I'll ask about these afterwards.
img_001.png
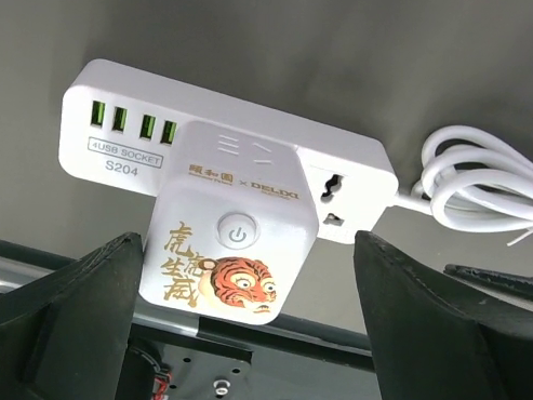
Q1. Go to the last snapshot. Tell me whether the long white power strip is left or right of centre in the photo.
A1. Left

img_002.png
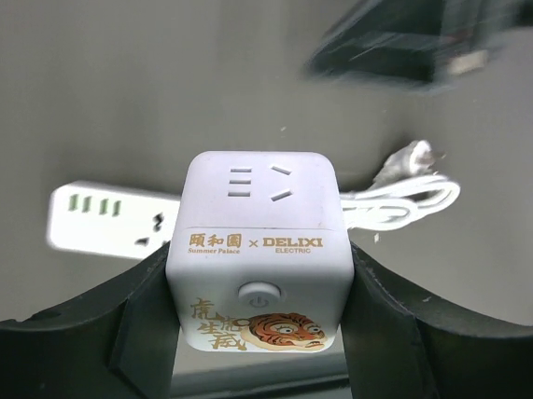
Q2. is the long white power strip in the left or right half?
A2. Left

